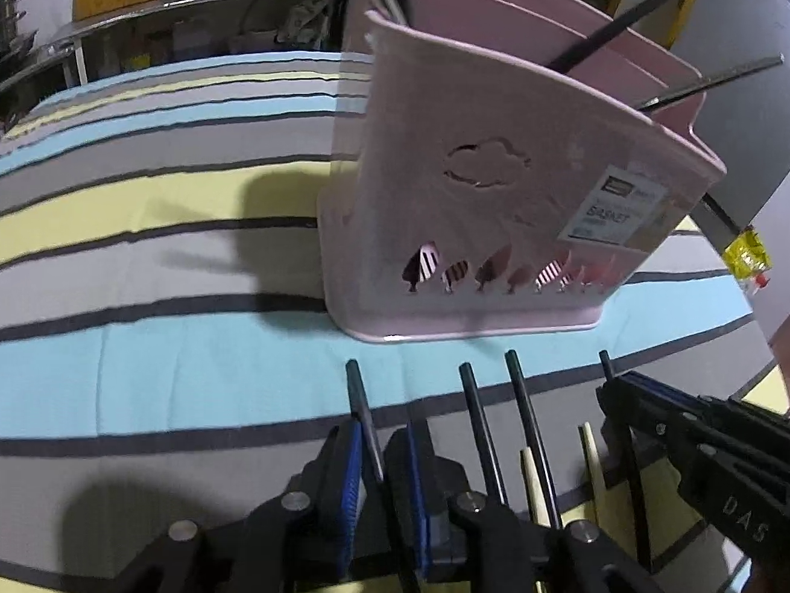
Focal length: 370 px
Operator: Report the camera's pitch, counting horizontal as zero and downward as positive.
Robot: 51°
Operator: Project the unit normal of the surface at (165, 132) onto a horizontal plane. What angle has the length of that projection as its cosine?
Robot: 90°
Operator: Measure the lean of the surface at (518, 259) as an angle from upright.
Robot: 1°
